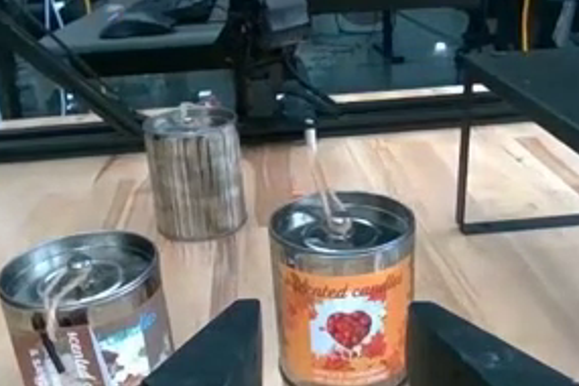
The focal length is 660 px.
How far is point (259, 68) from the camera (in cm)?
72.5
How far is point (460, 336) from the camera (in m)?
0.089
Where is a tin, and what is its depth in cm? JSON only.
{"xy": [88, 352], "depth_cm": 28.9}
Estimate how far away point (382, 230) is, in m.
0.346
